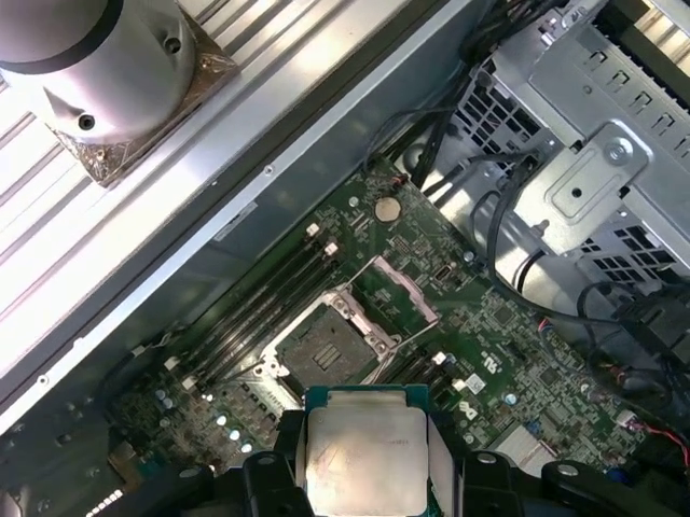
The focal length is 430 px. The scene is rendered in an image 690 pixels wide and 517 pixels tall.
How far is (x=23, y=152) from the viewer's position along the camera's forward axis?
14.76 inches

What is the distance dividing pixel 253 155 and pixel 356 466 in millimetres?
136

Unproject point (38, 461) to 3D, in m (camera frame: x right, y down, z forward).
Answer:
(-0.163, 0.106, 0.226)

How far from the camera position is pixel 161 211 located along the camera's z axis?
0.369 metres

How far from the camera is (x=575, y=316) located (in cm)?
31.8

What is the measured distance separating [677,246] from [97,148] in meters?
0.435

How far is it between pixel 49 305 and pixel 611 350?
0.469 meters

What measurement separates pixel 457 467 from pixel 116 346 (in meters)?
0.219

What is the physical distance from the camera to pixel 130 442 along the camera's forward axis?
0.310 m

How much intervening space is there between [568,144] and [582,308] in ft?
0.423

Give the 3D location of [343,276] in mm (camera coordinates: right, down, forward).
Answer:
(1, 10, 338)

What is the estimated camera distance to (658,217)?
10.14 inches

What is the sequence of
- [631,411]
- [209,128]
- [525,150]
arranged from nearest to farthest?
[525,150] < [631,411] < [209,128]

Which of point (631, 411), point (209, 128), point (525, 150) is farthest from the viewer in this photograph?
point (209, 128)

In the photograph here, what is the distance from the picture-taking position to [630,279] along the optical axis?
318 mm

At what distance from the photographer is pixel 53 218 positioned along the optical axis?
370mm

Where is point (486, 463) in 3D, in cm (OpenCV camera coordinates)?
(3.7, 5.1, 10.9)

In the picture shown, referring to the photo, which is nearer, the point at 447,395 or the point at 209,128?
the point at 447,395

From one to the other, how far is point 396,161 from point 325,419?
25.6 cm

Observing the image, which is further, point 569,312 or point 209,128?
point 209,128

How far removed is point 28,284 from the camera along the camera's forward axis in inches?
14.34

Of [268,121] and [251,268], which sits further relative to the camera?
[268,121]

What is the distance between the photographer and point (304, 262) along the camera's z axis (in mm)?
336
